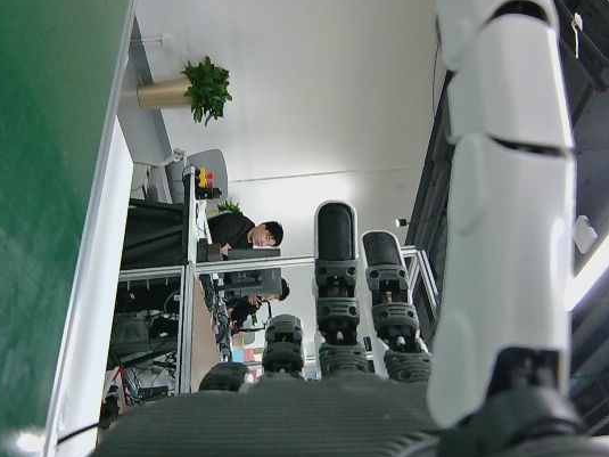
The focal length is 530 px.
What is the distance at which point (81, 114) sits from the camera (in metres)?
0.357

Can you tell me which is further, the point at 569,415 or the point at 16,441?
the point at 16,441

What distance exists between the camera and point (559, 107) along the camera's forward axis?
3.12 inches

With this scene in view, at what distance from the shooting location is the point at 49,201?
288 millimetres

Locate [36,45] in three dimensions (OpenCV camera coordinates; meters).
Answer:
(-0.152, -0.104, 0.296)

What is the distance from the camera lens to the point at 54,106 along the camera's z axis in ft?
1.014

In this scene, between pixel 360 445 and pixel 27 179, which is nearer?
pixel 360 445

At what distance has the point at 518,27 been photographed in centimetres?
8.4

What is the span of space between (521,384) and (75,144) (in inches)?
13.15

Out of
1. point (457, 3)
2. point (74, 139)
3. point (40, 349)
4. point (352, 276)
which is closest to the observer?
point (457, 3)

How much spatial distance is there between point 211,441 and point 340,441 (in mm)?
20

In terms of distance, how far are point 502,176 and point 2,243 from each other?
0.739ft

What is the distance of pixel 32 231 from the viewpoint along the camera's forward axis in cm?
26.3

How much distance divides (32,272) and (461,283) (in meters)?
0.242

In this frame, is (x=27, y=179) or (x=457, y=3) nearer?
(x=457, y=3)

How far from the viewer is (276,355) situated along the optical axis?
18.8cm

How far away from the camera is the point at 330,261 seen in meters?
0.211

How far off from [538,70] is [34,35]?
11.67 inches

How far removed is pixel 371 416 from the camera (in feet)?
0.284

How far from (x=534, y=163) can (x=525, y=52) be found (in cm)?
1.9

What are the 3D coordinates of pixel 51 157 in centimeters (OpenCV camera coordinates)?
(-14.4, -4.0, 29.6)

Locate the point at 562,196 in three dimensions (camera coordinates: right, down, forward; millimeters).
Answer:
(36, -4, 75)

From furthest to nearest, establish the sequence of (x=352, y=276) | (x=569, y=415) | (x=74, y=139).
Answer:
(x=74, y=139) > (x=352, y=276) > (x=569, y=415)
